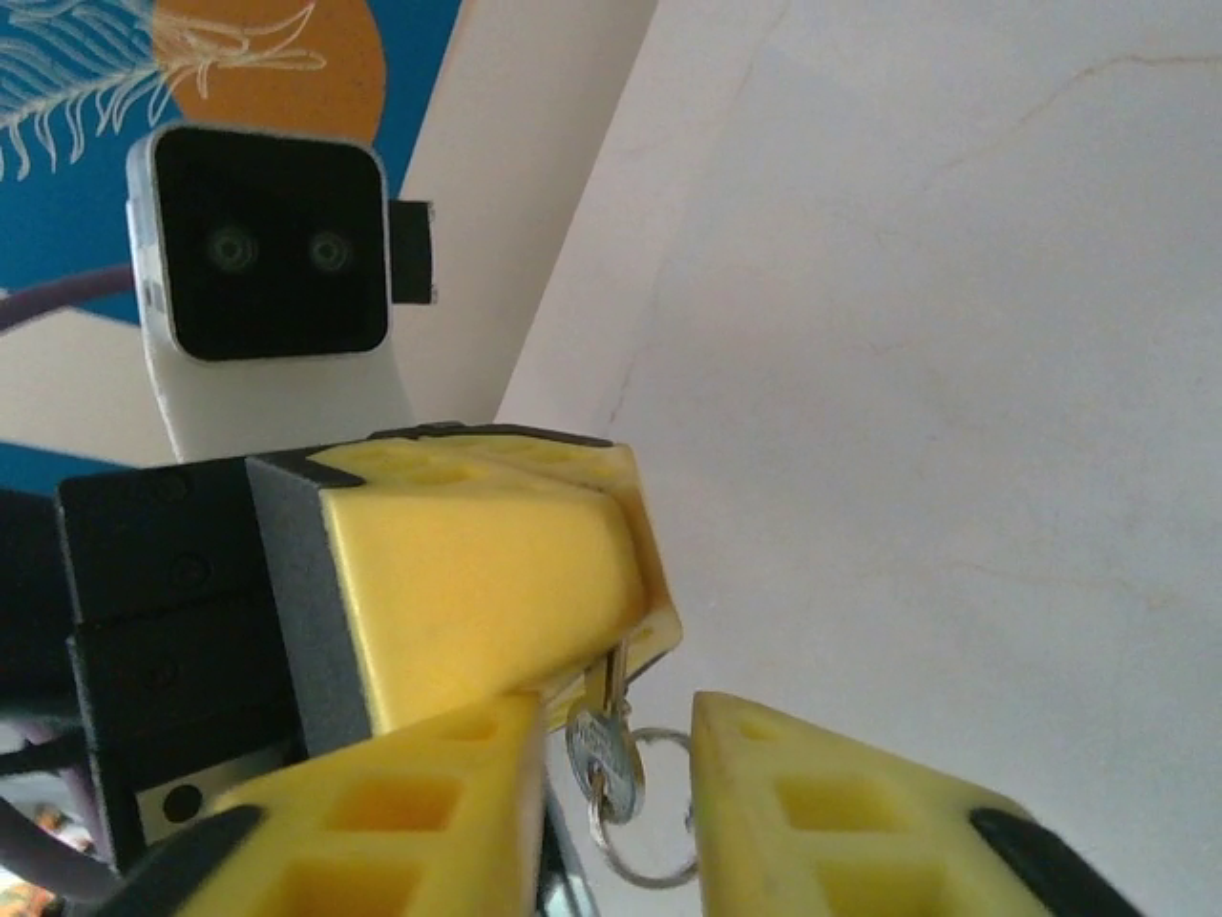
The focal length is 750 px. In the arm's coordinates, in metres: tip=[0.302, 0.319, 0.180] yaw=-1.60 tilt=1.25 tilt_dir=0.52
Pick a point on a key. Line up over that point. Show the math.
Key: at (596, 711)
Spot straight below the gripper: (618, 726)
Error right in the image ~ -0.006 m
Error up in the image ~ 0.003 m
Image right, in the arm's axes = (cos(yaw), sin(yaw)) = (cos(-1.60), sin(-1.60)) = (-0.029, -1.000)
Image up, in the arm's axes = (-sin(yaw), cos(yaw)) = (1.000, -0.029)
Move = error right * image right + error up * image up = -0.006 * (-0.029, -1.000) + 0.003 * (1.000, -0.029) = (0.003, 0.006) m
Target = tip + move = (0.302, 0.319) + (0.003, 0.006) = (0.305, 0.325) m
Length of the move = sqrt(0.003**2 + 0.006**2) = 0.007 m
Already lined up (within 0.02 m)? 0.007 < 0.02, so yes
